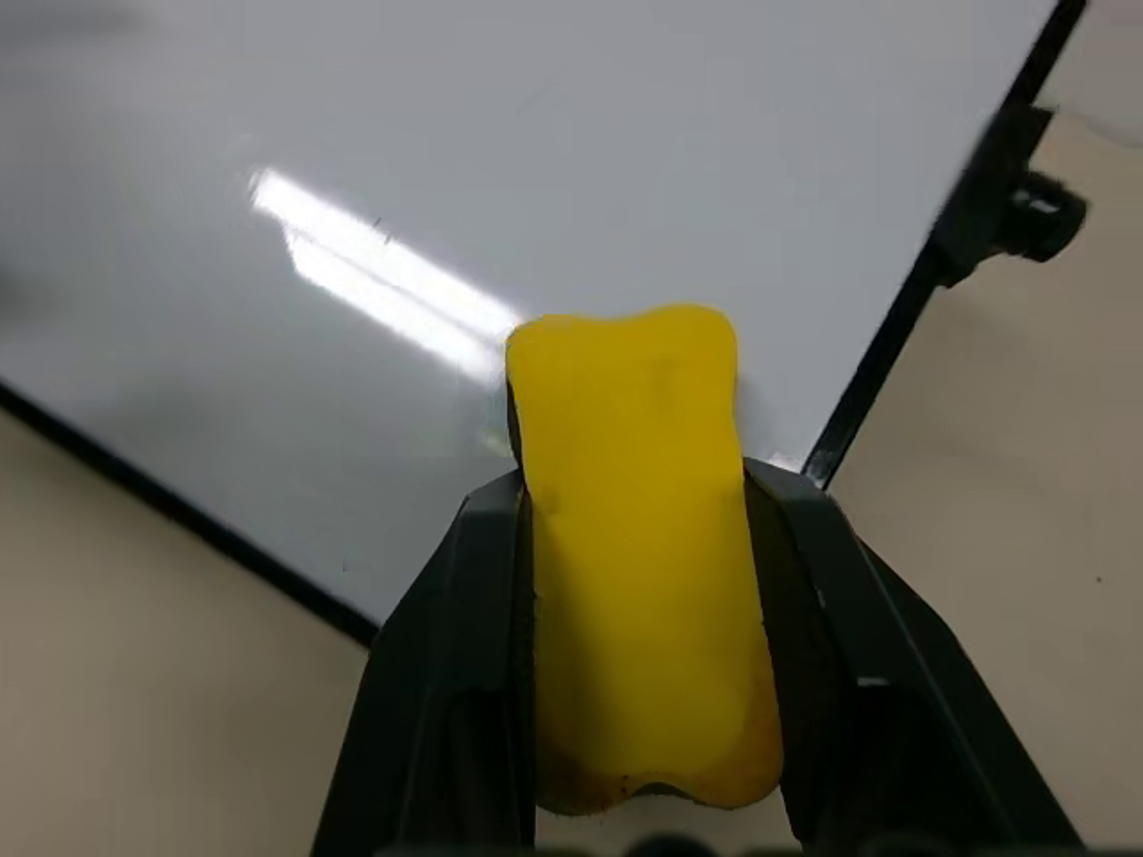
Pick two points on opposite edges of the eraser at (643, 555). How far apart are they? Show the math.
True size ≈ 6.1 cm
Edge pixels: (625, 319), (662, 787)
Size in pixels = √((662 - 625)² + (787 - 319)²) = 469 px
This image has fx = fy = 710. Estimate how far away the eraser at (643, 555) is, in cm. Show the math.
Depth = focal length × true size / size in pixels = 710 × 6.1 / 469 = 9.2 cm
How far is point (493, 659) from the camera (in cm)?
6.3
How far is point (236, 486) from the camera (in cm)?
10.8
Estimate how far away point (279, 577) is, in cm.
10.8
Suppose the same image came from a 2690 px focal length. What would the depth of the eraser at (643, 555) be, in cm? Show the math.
Depth = focal length × true size / size in pixels = 2690 × 6.1 / 469 = 35.0 cm
